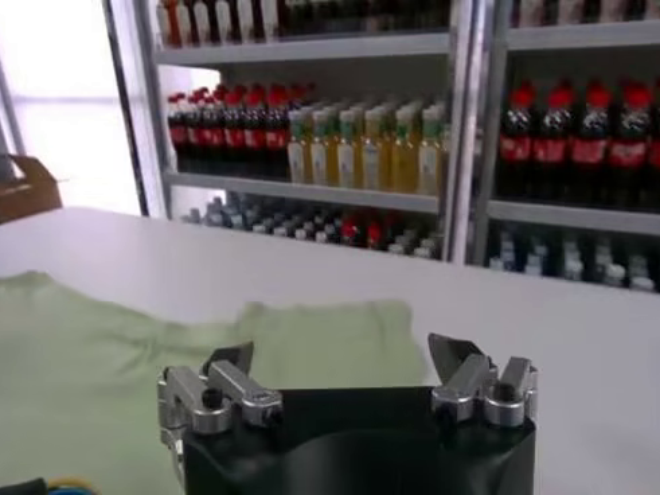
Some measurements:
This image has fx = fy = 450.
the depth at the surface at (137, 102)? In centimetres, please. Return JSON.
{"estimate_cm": 223.9}
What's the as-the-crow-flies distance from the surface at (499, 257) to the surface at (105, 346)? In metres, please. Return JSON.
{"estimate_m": 0.928}
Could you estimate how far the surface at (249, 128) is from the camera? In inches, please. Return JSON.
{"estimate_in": 49.3}
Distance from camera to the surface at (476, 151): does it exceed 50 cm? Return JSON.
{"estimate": true}
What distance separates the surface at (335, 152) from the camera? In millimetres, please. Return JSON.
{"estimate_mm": 1172}
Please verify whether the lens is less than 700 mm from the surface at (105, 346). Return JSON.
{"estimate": true}
